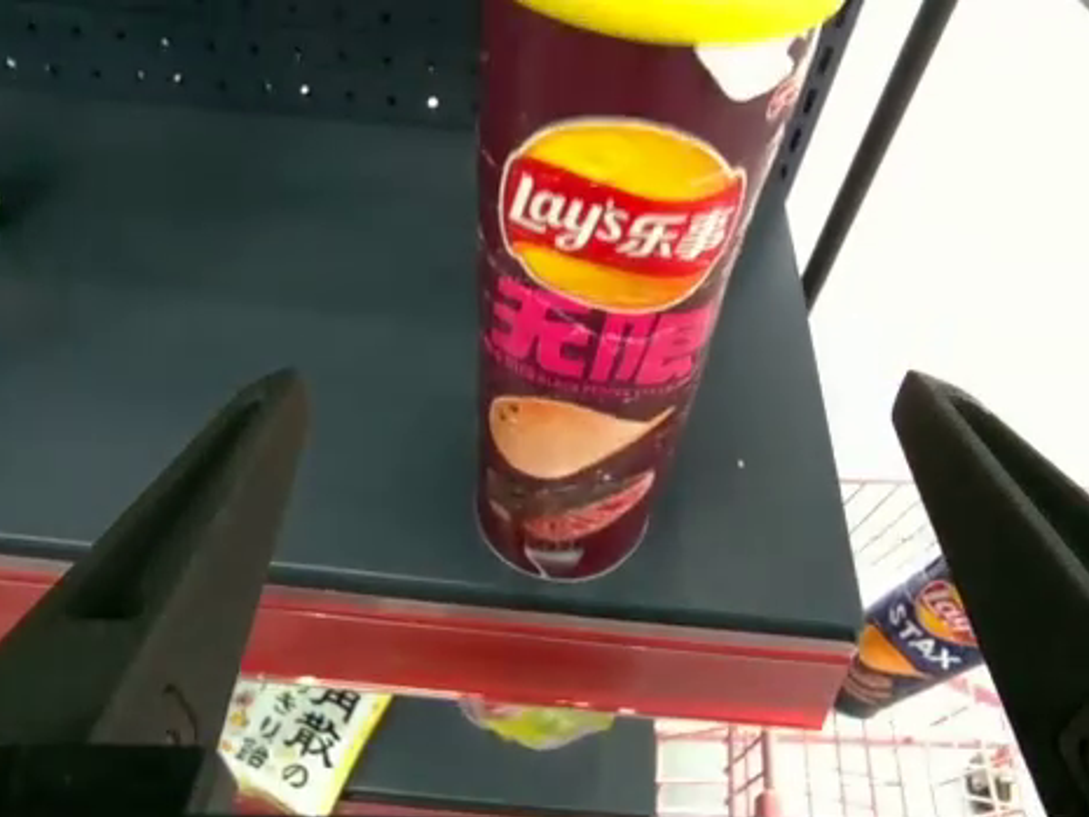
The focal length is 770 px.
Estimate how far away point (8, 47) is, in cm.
43.2
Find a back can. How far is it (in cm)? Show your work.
Pixel: (919, 644)
Endpoints: (876, 602), (918, 691)
Span in pixels = √((918 − 876)² + (691 − 602)²) = 98 px
Physical span ≈ 6.6 cm
Depth = focal length × physical span ÷ span in pixels = 770 × 6.6 ÷ 98 = 51.9 cm
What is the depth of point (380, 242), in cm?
38.1
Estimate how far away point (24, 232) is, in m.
0.372
